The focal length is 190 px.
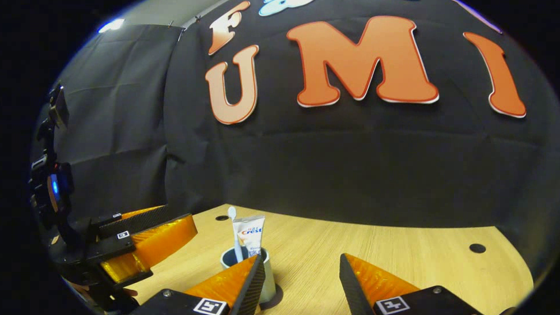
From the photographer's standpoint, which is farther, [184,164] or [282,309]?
[184,164]

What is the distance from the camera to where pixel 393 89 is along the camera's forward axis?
0.962 ft

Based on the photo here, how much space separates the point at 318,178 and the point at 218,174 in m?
0.424

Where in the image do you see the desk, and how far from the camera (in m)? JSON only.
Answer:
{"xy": [390, 255], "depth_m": 0.305}

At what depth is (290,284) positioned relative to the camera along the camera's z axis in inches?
10.76

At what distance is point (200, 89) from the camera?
652 mm

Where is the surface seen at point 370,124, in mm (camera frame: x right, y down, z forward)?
(183, -83, 344)

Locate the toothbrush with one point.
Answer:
[235,232]

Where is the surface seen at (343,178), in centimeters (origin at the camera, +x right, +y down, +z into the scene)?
(14.8, 5.3, 41.0)

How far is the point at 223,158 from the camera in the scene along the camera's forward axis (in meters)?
0.643

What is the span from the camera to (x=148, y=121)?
0.703 metres

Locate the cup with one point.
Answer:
(268, 276)

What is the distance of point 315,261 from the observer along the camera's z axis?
0.340 metres

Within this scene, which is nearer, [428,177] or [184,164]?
[428,177]

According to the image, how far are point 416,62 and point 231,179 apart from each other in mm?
677

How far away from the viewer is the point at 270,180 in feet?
1.781

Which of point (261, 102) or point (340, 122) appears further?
point (261, 102)

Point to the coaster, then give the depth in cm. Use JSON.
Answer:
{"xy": [271, 303], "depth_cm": 22.2}

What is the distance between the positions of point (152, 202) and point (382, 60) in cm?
99.9

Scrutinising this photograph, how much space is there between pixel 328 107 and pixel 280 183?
270 millimetres

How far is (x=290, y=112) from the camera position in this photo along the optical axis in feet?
1.462
